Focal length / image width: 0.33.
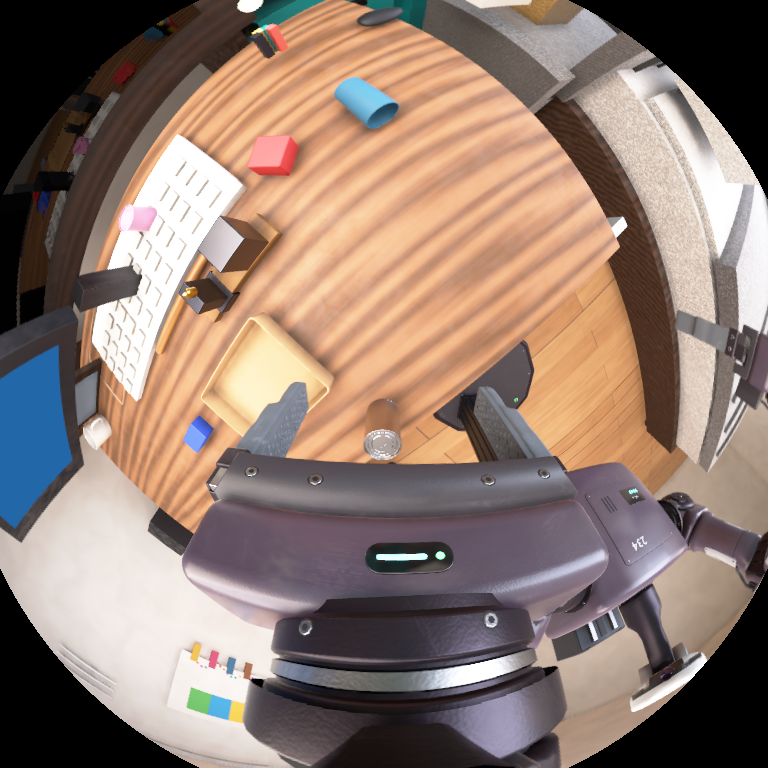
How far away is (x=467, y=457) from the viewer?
154.5 cm

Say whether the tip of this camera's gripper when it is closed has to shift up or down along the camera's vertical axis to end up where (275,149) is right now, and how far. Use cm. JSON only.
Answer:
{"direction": "up", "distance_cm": 35.7}

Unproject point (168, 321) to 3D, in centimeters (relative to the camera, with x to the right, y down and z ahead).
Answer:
(-43.5, -12.6, 37.9)

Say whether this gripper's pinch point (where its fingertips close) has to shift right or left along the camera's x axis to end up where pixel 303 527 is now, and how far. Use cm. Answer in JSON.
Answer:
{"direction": "left", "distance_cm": 2.5}

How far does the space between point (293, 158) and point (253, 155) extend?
0.067m

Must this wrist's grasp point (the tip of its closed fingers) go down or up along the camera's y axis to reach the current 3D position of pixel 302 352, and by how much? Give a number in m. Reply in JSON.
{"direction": "up", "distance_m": 0.062}

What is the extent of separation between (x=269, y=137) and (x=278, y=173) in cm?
6.8

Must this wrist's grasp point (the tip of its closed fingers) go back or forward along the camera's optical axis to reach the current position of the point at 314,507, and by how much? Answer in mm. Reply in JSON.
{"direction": "back", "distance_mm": 105}

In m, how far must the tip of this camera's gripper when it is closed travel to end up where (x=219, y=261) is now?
0.305

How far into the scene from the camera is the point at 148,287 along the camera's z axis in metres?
0.341

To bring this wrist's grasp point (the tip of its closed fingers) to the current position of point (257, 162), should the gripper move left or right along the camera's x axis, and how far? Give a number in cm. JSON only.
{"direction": "left", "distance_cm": 19.6}

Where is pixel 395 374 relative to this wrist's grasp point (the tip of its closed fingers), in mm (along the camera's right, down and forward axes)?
(15, -26, 290)

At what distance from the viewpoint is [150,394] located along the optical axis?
0.477 m

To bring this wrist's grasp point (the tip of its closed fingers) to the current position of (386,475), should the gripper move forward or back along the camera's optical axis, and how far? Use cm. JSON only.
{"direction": "back", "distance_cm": 9.3}

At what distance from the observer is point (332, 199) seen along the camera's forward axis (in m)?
0.326

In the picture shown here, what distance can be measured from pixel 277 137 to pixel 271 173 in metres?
0.065

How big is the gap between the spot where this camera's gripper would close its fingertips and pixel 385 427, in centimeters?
23.5

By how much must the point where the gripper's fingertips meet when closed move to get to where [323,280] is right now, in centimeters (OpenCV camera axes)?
(-10.3, -17.6, 22.0)

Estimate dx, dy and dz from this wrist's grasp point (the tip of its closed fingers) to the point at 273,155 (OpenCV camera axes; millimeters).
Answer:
(-169, -348, 84)

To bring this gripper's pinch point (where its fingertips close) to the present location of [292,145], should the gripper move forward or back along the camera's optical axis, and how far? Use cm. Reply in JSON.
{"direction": "forward", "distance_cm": 9.3}
